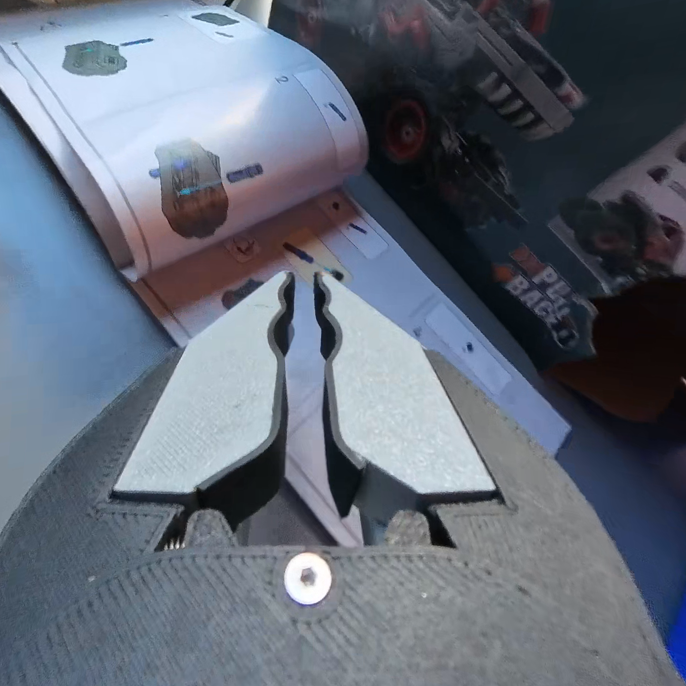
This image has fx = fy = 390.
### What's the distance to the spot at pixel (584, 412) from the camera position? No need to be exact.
23 cm.

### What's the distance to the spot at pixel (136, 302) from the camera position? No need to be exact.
16 cm.

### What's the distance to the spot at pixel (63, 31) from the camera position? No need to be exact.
17 cm.

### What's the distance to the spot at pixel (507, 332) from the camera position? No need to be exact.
23 cm.

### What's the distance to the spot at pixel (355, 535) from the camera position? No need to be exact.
16 cm.

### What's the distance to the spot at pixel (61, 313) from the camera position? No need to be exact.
15 cm.

